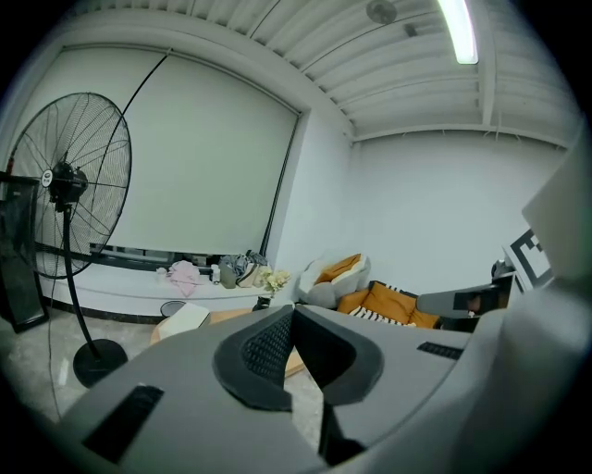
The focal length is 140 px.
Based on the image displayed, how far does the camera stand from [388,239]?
1.490m

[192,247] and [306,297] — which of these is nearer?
[192,247]

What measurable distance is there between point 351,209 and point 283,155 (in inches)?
45.60

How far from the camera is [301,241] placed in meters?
1.572

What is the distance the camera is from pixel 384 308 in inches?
45.98

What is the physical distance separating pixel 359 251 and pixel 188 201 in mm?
1949

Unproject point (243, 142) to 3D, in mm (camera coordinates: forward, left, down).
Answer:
(1153, 489, -952)

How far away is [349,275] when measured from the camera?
115.7 centimetres

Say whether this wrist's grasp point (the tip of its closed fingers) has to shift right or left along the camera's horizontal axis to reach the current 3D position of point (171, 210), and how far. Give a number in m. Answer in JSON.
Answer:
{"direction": "left", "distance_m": 0.989}

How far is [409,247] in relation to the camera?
130.6 cm

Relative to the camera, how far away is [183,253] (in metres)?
1.056

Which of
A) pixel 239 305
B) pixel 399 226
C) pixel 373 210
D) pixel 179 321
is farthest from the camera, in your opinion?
pixel 373 210

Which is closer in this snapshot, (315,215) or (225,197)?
(225,197)

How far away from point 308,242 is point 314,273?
380 millimetres

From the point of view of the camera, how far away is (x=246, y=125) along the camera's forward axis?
1.115 m

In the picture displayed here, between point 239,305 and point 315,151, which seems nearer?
point 239,305

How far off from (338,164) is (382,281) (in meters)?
1.641

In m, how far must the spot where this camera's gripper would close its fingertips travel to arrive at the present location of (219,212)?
1.305

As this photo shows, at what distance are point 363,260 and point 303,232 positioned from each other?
71.9cm

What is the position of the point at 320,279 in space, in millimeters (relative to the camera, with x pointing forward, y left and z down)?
(1328, -260, 388)

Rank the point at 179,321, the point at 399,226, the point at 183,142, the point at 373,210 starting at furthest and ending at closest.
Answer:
the point at 373,210, the point at 399,226, the point at 183,142, the point at 179,321

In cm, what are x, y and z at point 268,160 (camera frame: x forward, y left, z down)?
(138.1, 27.4, -85.9)

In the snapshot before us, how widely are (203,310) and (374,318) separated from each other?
1.328 m

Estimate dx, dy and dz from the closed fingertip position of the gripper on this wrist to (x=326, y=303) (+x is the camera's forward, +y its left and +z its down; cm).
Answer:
(111.9, -30.2, 54.5)

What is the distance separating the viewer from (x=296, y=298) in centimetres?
171.8

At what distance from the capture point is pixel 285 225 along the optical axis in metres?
1.402

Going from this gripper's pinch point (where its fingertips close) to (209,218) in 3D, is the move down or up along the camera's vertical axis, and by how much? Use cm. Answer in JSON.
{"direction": "up", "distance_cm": 24.7}
